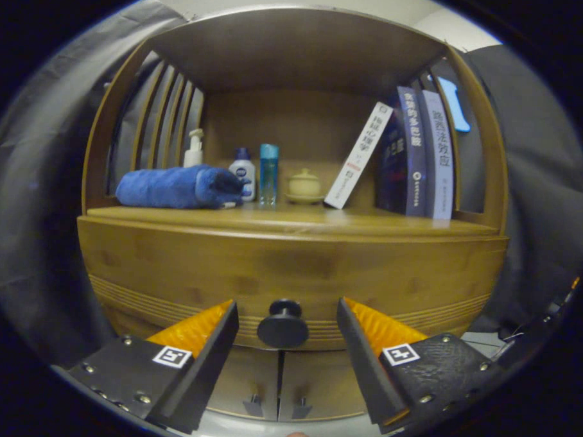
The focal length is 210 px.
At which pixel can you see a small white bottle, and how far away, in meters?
(243, 171), 0.457 meters

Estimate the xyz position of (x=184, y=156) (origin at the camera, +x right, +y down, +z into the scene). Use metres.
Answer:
(-0.252, -0.169, 0.434)

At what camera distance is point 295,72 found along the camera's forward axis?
399 mm

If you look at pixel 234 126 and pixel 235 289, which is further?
pixel 234 126

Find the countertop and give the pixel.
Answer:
(292, 220)

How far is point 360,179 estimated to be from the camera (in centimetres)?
49.2

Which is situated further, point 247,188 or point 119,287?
point 247,188

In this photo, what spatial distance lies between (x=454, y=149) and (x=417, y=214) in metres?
0.155

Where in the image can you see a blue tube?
(268, 174)

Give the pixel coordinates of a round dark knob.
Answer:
(283,325)

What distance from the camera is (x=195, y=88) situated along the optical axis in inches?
15.75

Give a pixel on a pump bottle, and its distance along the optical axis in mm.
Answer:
(194, 149), 411 mm

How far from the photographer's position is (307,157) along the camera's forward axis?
0.516 m

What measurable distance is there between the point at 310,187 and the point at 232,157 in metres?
0.241

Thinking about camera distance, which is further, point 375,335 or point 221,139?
point 221,139

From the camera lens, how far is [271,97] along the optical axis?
1.616 feet

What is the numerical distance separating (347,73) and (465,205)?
638 millimetres

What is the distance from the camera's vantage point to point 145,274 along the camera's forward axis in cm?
16.2

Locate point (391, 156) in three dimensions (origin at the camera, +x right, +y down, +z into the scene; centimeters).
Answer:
(20.1, -14.4, 37.5)

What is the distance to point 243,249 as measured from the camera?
15.6cm

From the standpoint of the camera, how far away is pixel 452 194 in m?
0.268

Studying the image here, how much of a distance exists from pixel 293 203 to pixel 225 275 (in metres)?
0.307

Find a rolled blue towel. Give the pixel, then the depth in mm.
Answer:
[179,187], 230 mm
